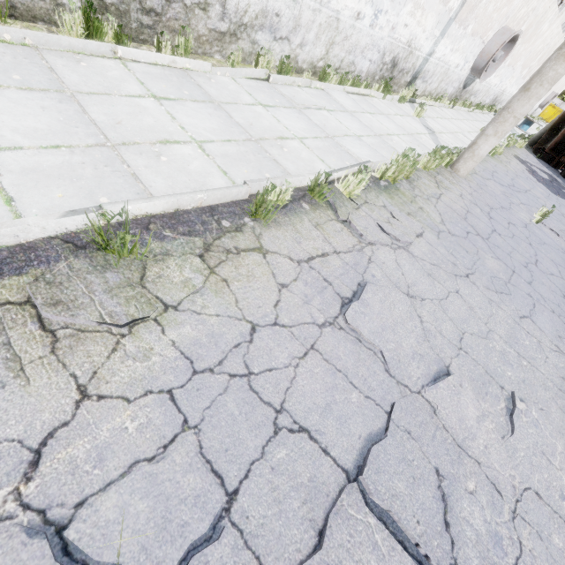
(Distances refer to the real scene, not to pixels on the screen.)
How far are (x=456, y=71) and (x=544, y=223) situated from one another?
1020 cm

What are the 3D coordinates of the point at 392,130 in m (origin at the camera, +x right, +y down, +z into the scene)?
(2.95, -4.09, 7.58)

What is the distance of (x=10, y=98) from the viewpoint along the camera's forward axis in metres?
2.77

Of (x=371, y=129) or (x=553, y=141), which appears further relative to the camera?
(x=553, y=141)

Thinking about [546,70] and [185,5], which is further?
[546,70]

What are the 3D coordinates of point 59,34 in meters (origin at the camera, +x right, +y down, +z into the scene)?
(-2.98, -3.31, 3.78)

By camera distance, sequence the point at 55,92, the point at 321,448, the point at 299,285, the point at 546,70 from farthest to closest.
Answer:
the point at 546,70
the point at 55,92
the point at 299,285
the point at 321,448

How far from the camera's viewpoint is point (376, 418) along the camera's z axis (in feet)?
7.23

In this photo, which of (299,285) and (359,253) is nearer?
(299,285)

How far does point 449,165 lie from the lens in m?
7.66

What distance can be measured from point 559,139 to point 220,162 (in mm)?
21534

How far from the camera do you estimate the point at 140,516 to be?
4.45ft

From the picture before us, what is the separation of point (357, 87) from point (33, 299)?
9573mm

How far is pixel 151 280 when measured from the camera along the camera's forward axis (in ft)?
7.13

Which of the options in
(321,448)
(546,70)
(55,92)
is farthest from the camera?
(546,70)

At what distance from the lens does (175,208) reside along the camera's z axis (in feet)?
8.80

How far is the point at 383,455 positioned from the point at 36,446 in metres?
2.04

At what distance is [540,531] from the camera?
216 centimetres

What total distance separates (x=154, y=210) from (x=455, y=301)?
12.1ft

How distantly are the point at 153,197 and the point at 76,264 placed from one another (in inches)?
34.9

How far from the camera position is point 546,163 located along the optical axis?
16219 millimetres

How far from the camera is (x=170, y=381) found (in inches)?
70.8

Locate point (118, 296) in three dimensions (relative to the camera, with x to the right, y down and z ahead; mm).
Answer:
(-1134, 95, 1956)
